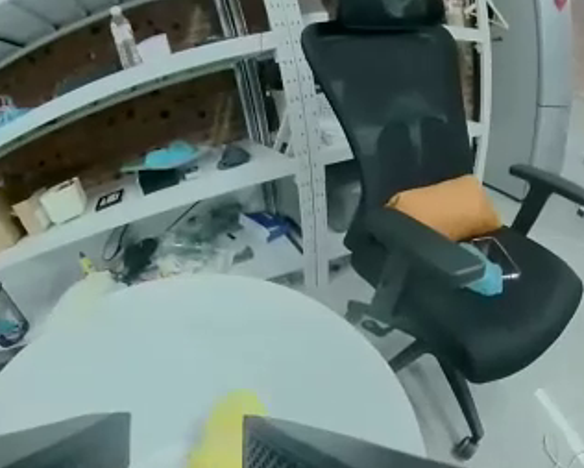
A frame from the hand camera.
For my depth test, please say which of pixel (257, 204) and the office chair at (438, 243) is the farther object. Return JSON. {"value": "pixel (257, 204)"}
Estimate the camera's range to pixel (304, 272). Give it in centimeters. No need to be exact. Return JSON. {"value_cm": 123}
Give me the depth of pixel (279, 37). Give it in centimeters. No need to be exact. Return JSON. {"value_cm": 81}
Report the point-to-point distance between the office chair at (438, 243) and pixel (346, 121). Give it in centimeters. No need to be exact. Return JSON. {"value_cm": 36}
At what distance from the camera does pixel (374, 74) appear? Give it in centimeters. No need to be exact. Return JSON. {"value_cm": 68}
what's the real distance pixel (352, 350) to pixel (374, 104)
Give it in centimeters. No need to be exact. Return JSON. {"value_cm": 61}
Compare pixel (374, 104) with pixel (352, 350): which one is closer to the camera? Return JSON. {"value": "pixel (352, 350)"}
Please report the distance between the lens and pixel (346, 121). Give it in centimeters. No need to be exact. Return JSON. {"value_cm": 67}
